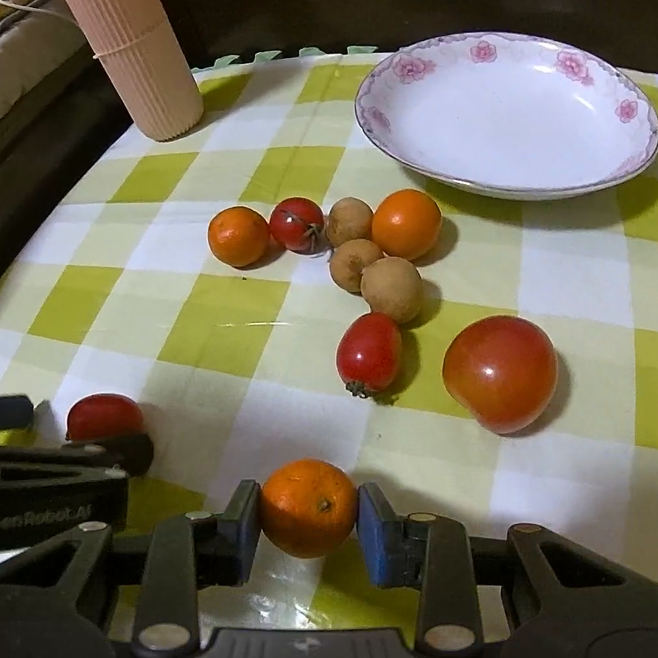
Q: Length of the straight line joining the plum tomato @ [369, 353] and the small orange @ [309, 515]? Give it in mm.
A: Roughly 80 millimetres in a straight line.
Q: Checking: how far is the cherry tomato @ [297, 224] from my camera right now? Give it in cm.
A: The camera is 23.1 centimetres from the cherry tomato @ [297, 224].
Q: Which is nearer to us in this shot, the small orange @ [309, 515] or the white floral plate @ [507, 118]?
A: The small orange is nearer.
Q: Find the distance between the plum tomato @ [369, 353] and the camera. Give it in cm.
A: It's about 18.6 centimetres away.
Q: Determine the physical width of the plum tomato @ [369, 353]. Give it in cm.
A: My estimate is 2.6 centimetres.
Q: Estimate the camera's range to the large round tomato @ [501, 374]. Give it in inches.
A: Somewhere near 6.1 inches.
